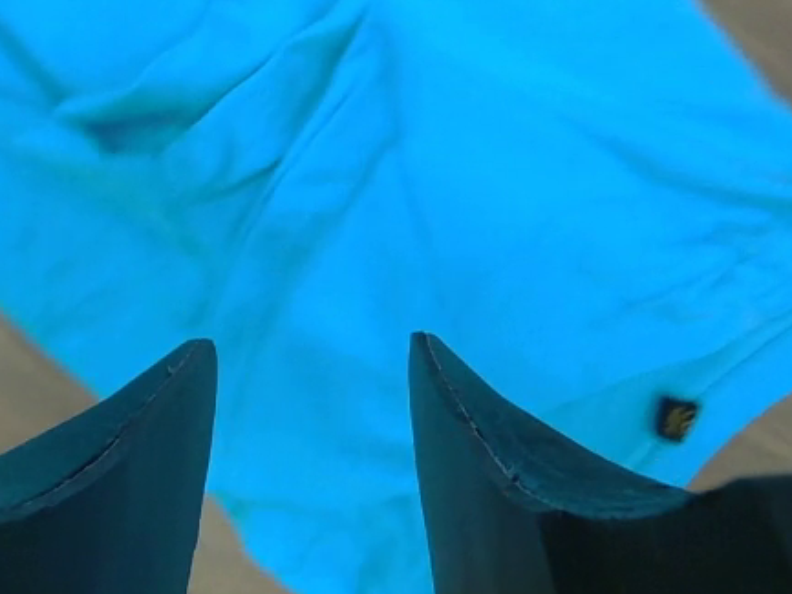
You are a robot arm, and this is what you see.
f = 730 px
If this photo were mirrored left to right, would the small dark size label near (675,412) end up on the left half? Yes.
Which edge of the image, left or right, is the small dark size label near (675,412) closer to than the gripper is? Right.
